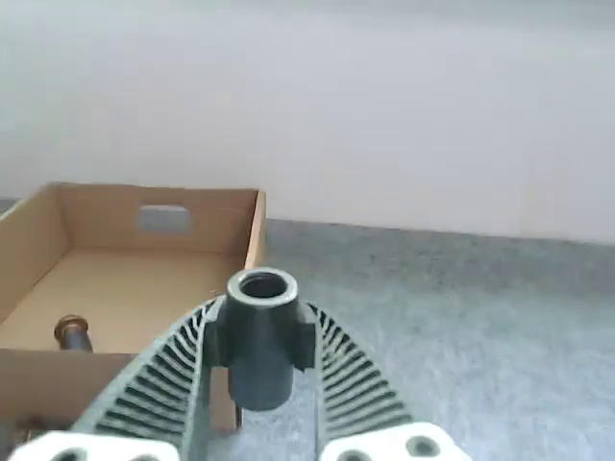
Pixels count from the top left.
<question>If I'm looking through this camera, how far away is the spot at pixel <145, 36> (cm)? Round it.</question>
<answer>Roughly 39 cm</answer>
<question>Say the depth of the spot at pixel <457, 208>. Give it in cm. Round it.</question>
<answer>Roughly 43 cm</answer>
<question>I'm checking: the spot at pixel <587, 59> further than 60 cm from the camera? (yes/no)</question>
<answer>No</answer>
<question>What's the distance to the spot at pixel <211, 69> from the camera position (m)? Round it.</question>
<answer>Roughly 0.40 m</answer>
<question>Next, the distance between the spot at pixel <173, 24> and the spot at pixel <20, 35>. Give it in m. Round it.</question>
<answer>Roughly 0.15 m</answer>
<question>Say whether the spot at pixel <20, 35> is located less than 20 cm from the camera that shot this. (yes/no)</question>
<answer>No</answer>
